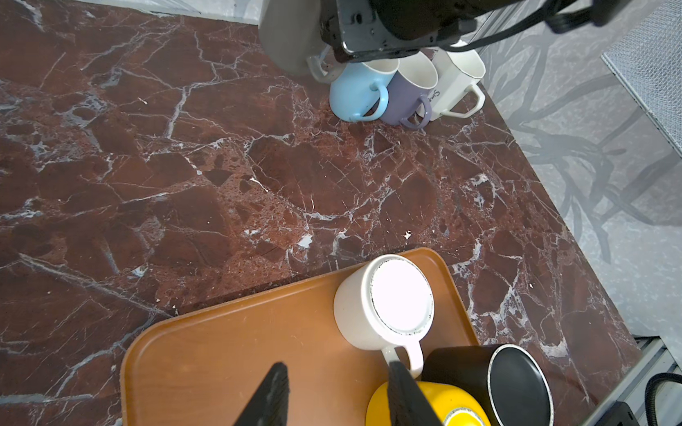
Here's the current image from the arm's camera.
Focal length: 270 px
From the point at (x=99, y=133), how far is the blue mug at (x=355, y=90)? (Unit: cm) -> 31.3 cm
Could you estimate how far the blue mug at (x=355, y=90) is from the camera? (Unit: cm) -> 39.6 cm
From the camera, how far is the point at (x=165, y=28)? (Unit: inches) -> 15.7 in
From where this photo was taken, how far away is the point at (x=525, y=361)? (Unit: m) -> 0.270 m
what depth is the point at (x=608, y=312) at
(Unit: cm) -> 51.4 cm
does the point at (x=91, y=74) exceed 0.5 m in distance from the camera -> no
